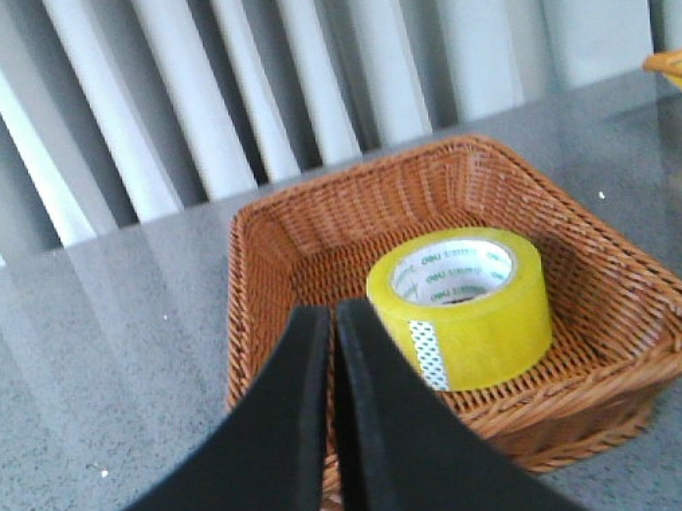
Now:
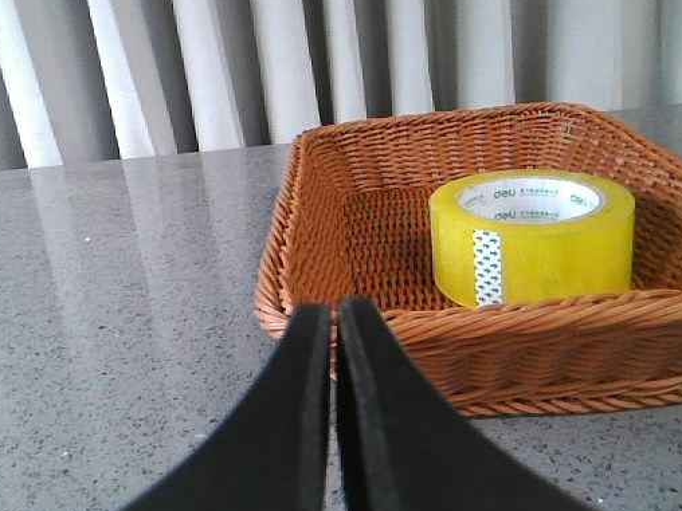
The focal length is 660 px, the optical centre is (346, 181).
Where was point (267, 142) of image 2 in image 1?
[203, 197]
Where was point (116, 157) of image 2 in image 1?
[57, 245]
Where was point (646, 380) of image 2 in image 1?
[575, 440]
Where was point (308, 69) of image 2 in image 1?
[227, 123]
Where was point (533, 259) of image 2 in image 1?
[465, 340]
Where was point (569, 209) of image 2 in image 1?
[488, 266]
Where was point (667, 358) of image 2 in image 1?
[587, 423]
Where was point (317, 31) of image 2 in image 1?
[229, 85]
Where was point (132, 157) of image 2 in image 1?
[74, 243]
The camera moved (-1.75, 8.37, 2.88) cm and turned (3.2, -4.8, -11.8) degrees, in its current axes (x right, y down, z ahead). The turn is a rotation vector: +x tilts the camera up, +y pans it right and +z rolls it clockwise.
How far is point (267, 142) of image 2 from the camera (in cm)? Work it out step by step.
Same point in image 1: (203, 197)
Lens distortion: small
With the camera's turn undone = (203, 197) rotated by (-3.2, 4.8, 11.8) degrees = (255, 210)
Parallax in y = 210 − 142 = 68 px
Pixels from centre = 210 − 181 = 29 px
Depth = (focal length × move down − pixels from centre × move ahead) / parallax = (660 × 8.37 − 29 × 2.88) / 68 = (5524.2 − 83.52) / 68 = 5440.68 / 68 = 80.0 cm
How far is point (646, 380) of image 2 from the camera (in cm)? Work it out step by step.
Same point in image 1: (575, 440)
Lens distortion: small
With the camera's turn undone = (575, 440) rotated by (-3.2, 4.8, 11.8) degrees = (580, 542)
Parallax in y = 542 − 380 = 162 px
Pixels from centre = 542 − 181 = 361 px
Depth = (focal length × move down − pixels from centre × move ahead) / parallax = (660 × 8.37 − 361 × 2.88) / 162 = (5524.2 − 1039.68) / 162 = 4484.52 / 162 = 27.7 cm
